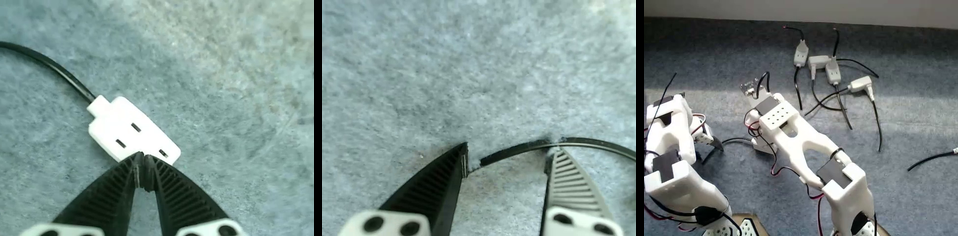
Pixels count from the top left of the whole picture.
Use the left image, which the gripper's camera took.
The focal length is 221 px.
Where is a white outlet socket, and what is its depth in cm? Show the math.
Location: (127, 129)
Endpoints: (110, 155), (148, 117)
Size in the image = √((148 - 110)² + (155 - 117)²) = 54 px
Physical size ≈ 3.1 cm
Depth = focal length × physical size / size in the image = 221 × 3.1 / 54 = 12.7 cm
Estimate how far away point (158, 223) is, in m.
0.170
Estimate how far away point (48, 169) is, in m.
0.152
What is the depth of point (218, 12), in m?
0.117
